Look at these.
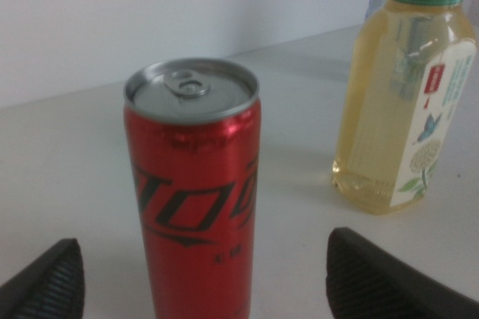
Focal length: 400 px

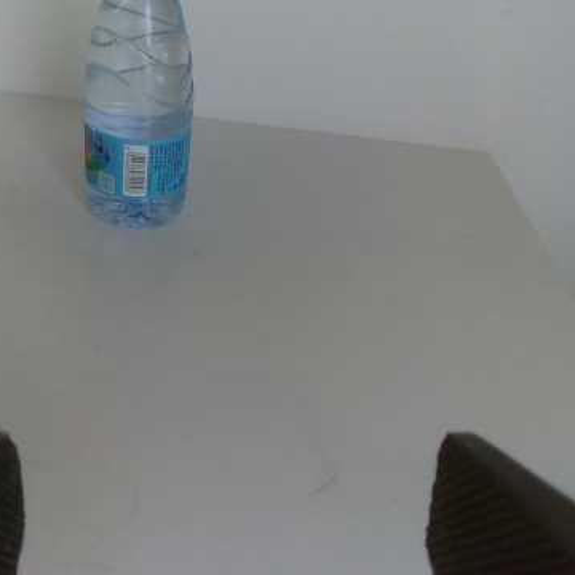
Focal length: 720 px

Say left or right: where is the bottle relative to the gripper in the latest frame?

left

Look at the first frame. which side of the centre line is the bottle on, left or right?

right

